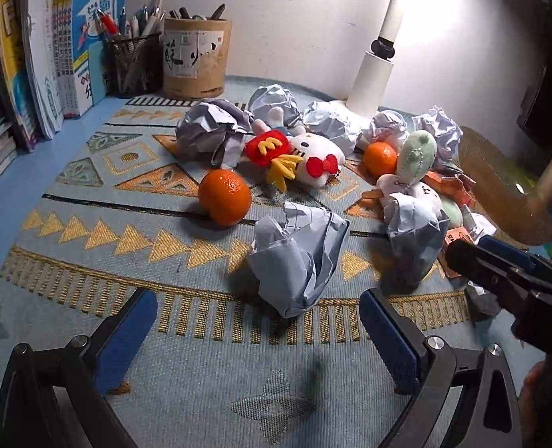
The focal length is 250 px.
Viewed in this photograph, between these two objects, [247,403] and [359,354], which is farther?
[359,354]

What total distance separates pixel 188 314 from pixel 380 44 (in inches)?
15.13

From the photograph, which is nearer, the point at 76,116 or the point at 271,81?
the point at 76,116

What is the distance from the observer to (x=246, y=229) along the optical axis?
0.18m

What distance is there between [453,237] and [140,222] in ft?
0.91

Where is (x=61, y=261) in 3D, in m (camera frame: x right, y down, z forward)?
(-0.150, 0.028, 0.123)

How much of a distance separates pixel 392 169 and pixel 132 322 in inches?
10.08

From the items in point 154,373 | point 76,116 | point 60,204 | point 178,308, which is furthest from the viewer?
point 76,116

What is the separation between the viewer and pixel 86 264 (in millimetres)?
128

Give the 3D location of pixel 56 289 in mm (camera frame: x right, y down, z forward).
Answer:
(-144, 45, 109)

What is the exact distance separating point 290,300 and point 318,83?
1.252ft

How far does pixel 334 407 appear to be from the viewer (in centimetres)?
10.8

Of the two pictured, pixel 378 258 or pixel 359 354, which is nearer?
pixel 359 354

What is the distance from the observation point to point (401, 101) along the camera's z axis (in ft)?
1.27

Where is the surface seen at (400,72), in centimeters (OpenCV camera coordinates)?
(23.3, -27.2, 34.2)

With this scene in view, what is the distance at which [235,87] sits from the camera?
1.148 feet

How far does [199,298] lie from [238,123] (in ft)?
0.49

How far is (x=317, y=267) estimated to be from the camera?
0.409ft

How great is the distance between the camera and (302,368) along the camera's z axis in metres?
0.12

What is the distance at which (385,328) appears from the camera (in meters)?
0.09

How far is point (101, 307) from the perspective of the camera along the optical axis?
0.376ft

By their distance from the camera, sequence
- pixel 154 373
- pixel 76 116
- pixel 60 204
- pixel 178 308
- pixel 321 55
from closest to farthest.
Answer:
1. pixel 154 373
2. pixel 178 308
3. pixel 60 204
4. pixel 76 116
5. pixel 321 55

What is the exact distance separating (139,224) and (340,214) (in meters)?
0.16
